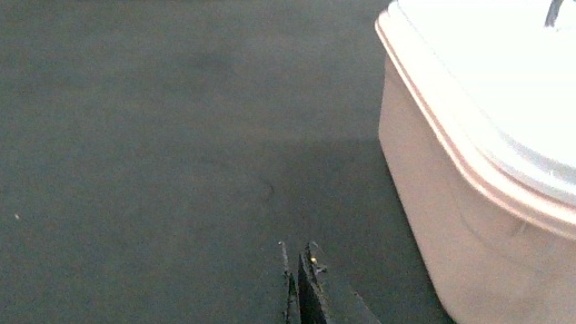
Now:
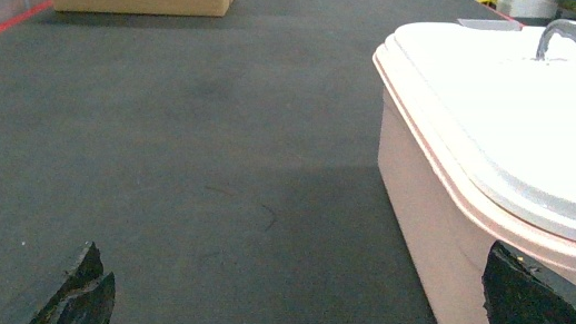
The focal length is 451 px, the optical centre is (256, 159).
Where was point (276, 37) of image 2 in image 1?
[274, 8]
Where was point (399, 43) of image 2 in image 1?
[402, 9]
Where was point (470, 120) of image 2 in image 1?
[477, 87]
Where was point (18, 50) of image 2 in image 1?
[9, 21]
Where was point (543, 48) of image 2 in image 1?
[553, 14]
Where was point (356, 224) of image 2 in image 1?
[355, 196]
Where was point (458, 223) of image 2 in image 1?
[462, 193]
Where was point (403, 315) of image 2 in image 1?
[402, 288]
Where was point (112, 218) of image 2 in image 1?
[107, 191]
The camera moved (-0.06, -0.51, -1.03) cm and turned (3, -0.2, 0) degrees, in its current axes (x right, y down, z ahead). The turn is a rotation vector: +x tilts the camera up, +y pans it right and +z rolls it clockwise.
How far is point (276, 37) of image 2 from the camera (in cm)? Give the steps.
Match in image 1: (274, 8)
Lens distortion: small
Corrected for the turn = (274, 8) rotated by (-3, 0.2, 0) degrees = (275, 34)
Parallax in y = 34 − 37 = -3 px, too small to triangulate
Depth ≈ 101.1 cm
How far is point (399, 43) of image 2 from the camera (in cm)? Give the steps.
Match in image 1: (402, 9)
Lens distortion: small
Corrected for the turn = (402, 9) rotated by (-3, 0.2, 0) degrees = (401, 35)
Parallax in y = 35 − 43 = -8 px, too small to triangulate
Depth ≈ 41.6 cm
